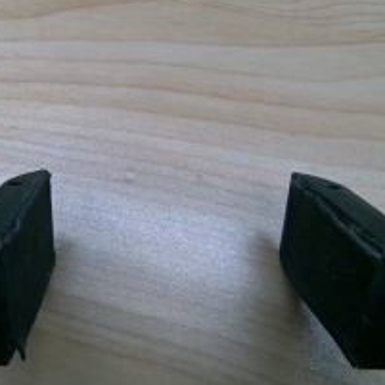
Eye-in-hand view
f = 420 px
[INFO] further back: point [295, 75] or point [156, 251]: point [295, 75]
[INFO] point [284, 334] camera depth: 102 mm
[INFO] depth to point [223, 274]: 106 mm
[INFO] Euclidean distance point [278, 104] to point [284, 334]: 70 mm
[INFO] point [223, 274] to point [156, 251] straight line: 18 mm
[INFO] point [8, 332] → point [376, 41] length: 151 mm
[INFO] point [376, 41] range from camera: 156 mm
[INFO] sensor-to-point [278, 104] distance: 136 mm
